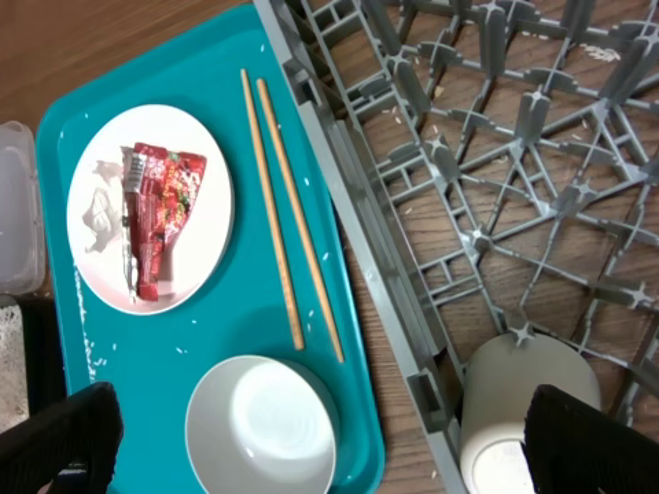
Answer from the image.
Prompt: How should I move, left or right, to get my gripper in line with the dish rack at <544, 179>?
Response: For the dish rack at <544, 179>, it's right.

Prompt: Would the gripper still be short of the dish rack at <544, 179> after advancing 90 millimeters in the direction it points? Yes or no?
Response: yes

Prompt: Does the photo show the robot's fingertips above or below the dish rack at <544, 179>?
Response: The robot's fingertips appear below the dish rack at <544, 179> in the photo.

